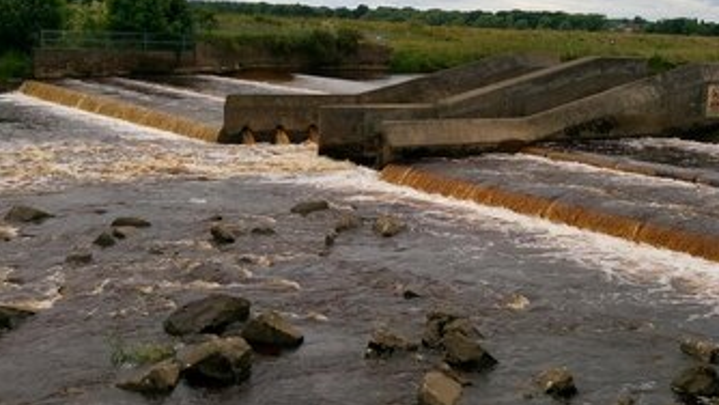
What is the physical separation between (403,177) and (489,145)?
3369mm

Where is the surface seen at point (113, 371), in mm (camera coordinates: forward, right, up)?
(11276, -2523, -1734)

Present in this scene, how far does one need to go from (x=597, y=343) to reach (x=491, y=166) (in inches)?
428

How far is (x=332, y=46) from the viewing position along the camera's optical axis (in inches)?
2195

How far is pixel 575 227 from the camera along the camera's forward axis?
17.7m

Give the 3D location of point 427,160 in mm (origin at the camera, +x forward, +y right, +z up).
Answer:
(23455, 1489, 919)

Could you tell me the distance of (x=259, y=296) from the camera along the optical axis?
14026 mm

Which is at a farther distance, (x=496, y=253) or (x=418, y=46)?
(x=418, y=46)

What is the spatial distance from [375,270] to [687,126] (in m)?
16.8

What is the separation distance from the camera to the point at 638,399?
10221 millimetres

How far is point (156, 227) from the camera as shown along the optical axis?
18119 mm

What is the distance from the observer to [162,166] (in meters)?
24.5

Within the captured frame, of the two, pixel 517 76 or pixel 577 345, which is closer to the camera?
pixel 577 345

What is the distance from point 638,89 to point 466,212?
10600 mm

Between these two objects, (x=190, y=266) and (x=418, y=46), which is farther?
(x=418, y=46)

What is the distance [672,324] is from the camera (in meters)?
12.5

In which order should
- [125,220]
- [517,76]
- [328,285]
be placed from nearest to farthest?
[328,285]
[125,220]
[517,76]

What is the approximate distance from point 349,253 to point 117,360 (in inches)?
213

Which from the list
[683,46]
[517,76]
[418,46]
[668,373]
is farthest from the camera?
[683,46]

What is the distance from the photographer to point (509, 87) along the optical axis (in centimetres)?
2736

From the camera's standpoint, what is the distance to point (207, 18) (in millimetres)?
62862

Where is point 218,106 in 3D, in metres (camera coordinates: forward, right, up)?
(34.66, -4.49, 3.07)

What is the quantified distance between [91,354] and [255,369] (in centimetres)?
184
